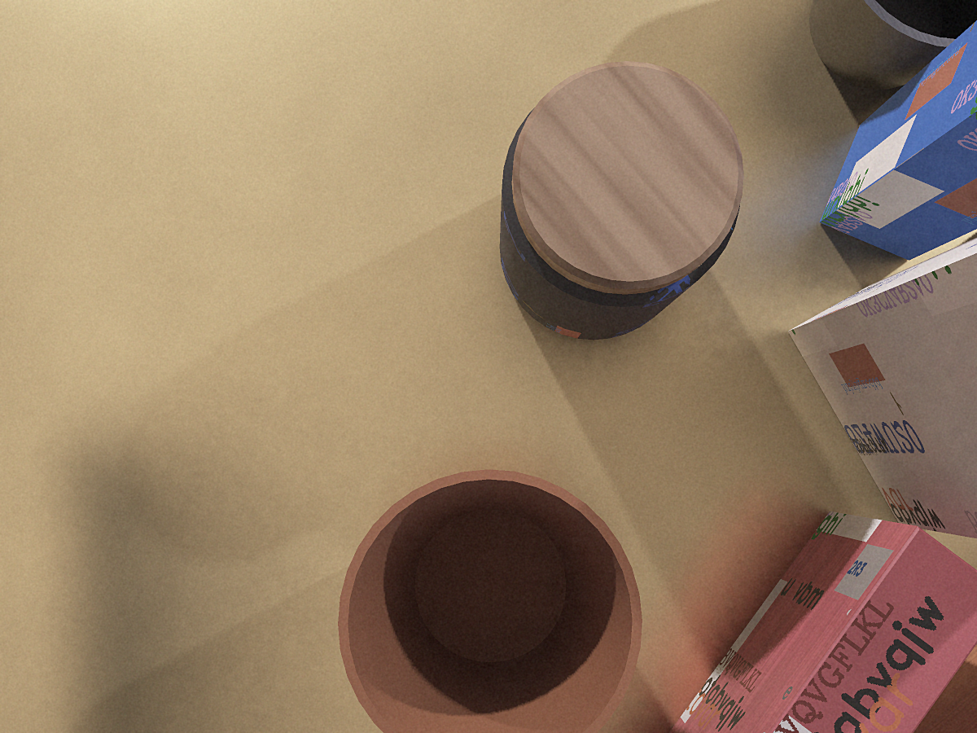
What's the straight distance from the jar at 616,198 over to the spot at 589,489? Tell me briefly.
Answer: I get 0.158 m.
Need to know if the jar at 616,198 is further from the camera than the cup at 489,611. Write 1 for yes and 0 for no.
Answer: 0
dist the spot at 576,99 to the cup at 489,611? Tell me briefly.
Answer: I get 0.208 m.
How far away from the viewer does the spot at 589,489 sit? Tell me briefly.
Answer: Its depth is about 0.473 m.
